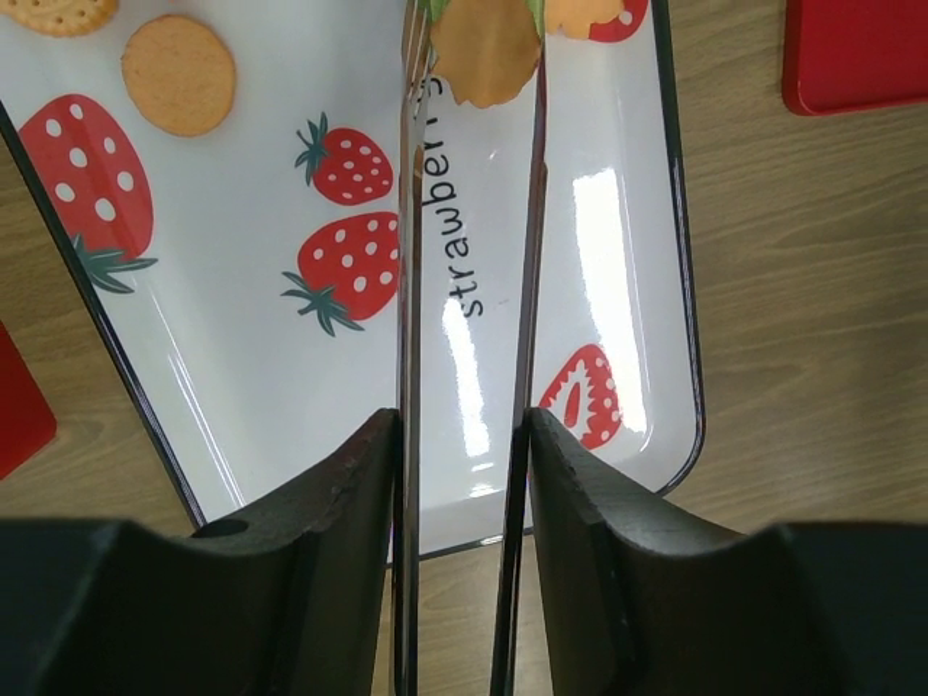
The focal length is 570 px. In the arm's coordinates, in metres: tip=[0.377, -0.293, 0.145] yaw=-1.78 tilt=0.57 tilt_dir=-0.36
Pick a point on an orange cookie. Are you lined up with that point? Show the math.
Orange cookie: at (179, 65)
Spot straight below the gripper: (439, 305)
Gap right in the image ≈ -0.102 m
Gap up in the image ≈ 0.103 m
Image right, in the arm's axes = (cos(yaw), sin(yaw)) = (cos(-1.78), sin(-1.78)) = (-0.208, -0.978)
Image up, in the arm's axes = (-sin(yaw), cos(yaw)) = (0.978, -0.208)
Move = gap right · image right + gap up · image up = -0.102 · (-0.208, -0.978) + 0.103 · (0.978, -0.208) = (0.122, 0.078) m
Goal = tip + move = (0.377, -0.293) + (0.122, 0.078) = (0.499, -0.215) m
Length of the move = √(0.122² + 0.078²) = 0.145 m
Lined up (within 0.02 m)? 0.145 ≥ 0.02, so no
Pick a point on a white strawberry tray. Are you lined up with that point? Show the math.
White strawberry tray: at (184, 235)
Spot straight below the gripper: (439, 305)
Gap right in the image ≈ -0.113 m
Gap up in the image ≈ 0.036 m
Image right, in the arm's axes = (cos(yaw), sin(yaw)) = (cos(-1.78), sin(-1.78)) = (-0.208, -0.978)
Image up, in the arm's axes = (-sin(yaw), cos(yaw)) = (0.978, -0.208)
Move = gap right · image right + gap up · image up = -0.113 · (-0.208, -0.978) + 0.036 · (0.978, -0.208) = (0.059, 0.103) m
Goal = tip + move = (0.377, -0.293) + (0.059, 0.103) = (0.436, -0.190) m
Length of the move = √(0.059² + 0.103²) = 0.119 m
Lined up (within 0.02 m)? 0.119 ≥ 0.02, so no
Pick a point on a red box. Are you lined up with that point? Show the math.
Red box: at (26, 419)
Spot straight below the gripper: (439, 305)
Gap right in the image ≈ -0.194 m
Gap up in the image ≈ -0.045 m
Image right, in the arm's axes = (cos(yaw), sin(yaw)) = (cos(-1.78), sin(-1.78)) = (-0.208, -0.978)
Image up, in the arm's axes = (-sin(yaw), cos(yaw)) = (0.978, -0.208)
Move = gap right · image right + gap up · image up = -0.194 · (-0.208, -0.978) + (-0.045) · (0.978, -0.208) = (-0.004, 0.199) m
Goal = tip + move = (0.377, -0.293) + (-0.004, 0.199) = (0.373, -0.094) m
Length of the move = √((-0.004)² + 0.199²) = 0.199 m
Lined up (within 0.02 m)? 0.199 ≥ 0.02, so no
